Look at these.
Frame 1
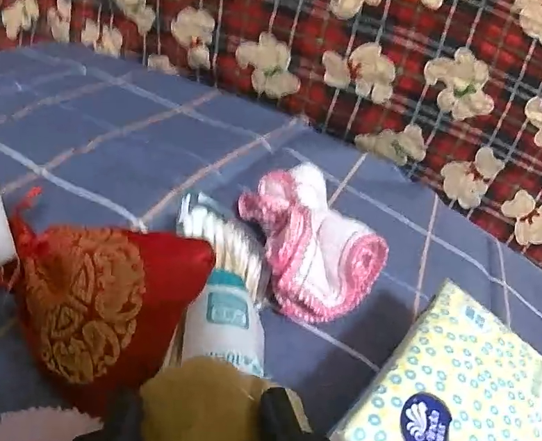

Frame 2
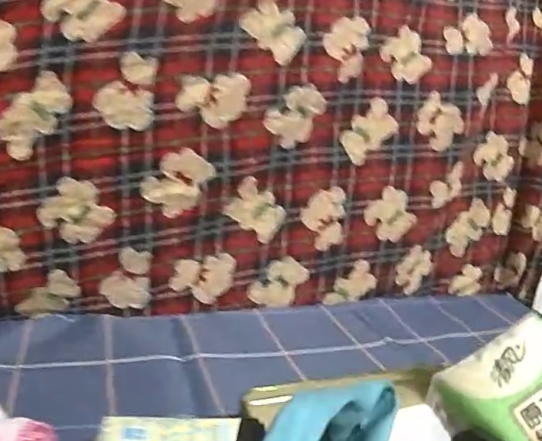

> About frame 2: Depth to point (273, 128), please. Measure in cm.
50.9cm
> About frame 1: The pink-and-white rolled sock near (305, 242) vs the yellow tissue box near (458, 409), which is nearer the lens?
The yellow tissue box
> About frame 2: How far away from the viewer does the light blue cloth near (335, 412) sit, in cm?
10.0cm
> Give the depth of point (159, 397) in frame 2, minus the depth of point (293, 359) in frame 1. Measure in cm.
16.0cm
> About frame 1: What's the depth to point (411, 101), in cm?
40.8cm
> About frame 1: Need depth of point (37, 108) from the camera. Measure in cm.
33.7cm
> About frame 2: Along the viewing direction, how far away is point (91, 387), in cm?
36.6cm
